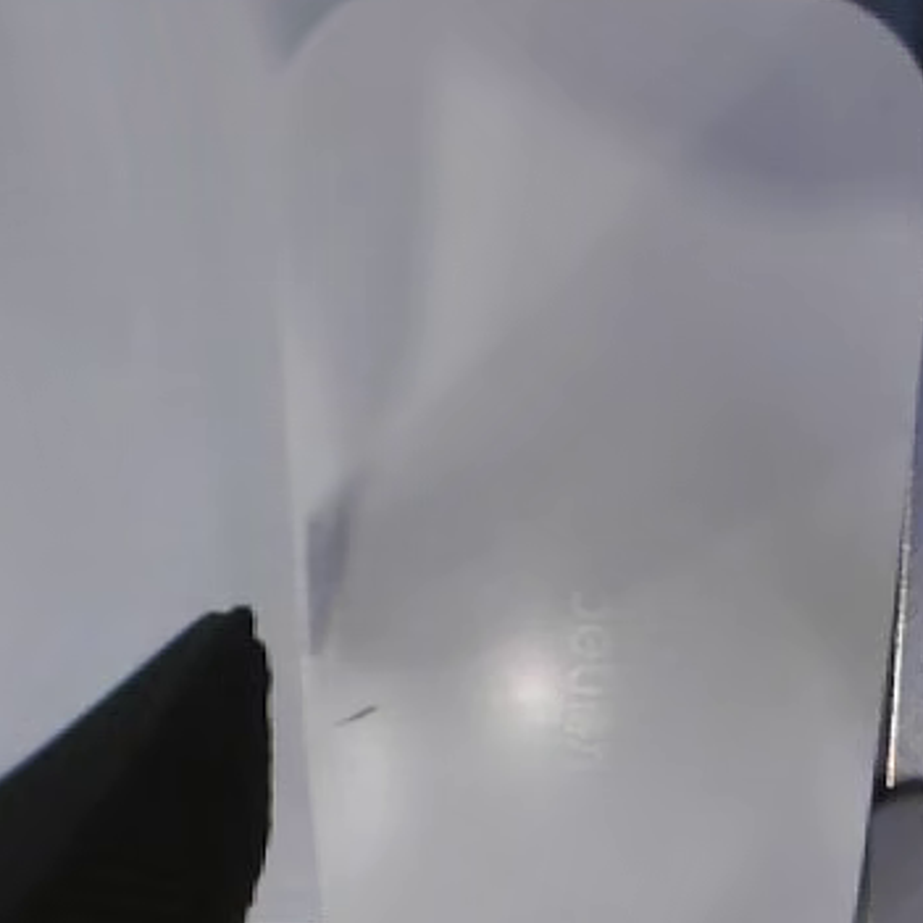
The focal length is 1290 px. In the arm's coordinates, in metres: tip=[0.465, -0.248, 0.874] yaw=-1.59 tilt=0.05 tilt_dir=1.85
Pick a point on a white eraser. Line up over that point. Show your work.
White eraser: pixel (603, 495)
Where the gripper would land: (599, 612)
Gap right in the image: about 0.000 m
Gap up in the image: about 0.013 m
Image right, in the arm's axes = (cos(yaw), sin(yaw)) = (cos(-1.59), sin(-1.59)) = (-0.019, -1.000)
Image up, in the arm's axes = (-sin(yaw), cos(yaw)) = (1.000, -0.019)
Move = gap right * image right + gap up * image up = 0.000 * (-0.019, -1.000) + 0.013 * (1.000, -0.019) = (0.013, 0.000) m
New position = tip + move = (0.465, -0.248) + (0.013, 0.000) = (0.478, -0.248) m
Length of the move = sqrt(0.013^2 + 0.000^2) = 0.013 m
Lined up before moving (within 0.02 m)? 0.013 < 0.02, so yes
